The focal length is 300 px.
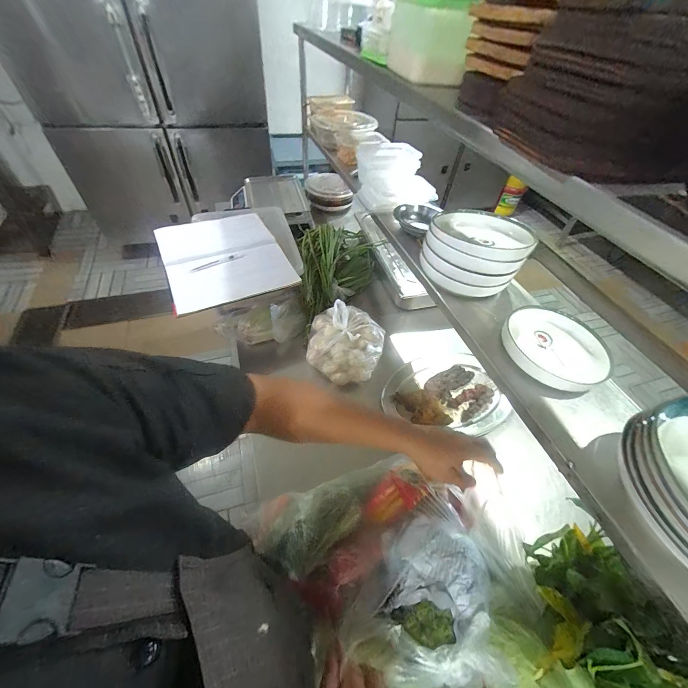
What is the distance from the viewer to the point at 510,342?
0.543 meters

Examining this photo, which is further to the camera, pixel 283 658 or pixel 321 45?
pixel 321 45

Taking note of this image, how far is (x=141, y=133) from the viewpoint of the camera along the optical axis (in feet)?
4.601

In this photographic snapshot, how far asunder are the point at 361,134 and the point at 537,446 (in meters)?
1.125

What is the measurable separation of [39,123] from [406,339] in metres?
1.966

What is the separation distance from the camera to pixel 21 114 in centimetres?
140.1

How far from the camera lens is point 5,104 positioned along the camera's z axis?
137.1 cm

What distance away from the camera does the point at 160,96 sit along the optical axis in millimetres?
1305

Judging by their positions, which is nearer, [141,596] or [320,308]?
[141,596]

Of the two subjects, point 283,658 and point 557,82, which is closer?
point 283,658

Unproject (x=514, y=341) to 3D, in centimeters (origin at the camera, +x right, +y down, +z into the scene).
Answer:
(30.6, -0.4, 54.3)

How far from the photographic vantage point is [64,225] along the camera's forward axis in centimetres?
178.2

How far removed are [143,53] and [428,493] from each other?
1735 millimetres

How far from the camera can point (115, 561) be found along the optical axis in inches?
6.92

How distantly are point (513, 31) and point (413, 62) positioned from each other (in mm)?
176

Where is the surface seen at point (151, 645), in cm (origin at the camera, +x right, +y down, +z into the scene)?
(-10.9, 17.0, 17.2)

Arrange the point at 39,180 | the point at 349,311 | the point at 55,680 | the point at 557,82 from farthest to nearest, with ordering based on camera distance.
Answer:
the point at 39,180
the point at 349,311
the point at 557,82
the point at 55,680

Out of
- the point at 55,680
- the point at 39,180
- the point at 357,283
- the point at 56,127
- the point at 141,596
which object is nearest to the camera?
the point at 55,680

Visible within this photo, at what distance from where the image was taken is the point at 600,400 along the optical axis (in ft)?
1.598

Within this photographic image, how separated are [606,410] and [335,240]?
86.5 centimetres

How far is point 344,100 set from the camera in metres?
1.163

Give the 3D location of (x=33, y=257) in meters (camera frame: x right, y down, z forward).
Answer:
(-1.861, -0.520, 1.819)

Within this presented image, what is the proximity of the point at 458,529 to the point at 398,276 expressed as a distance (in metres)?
0.794
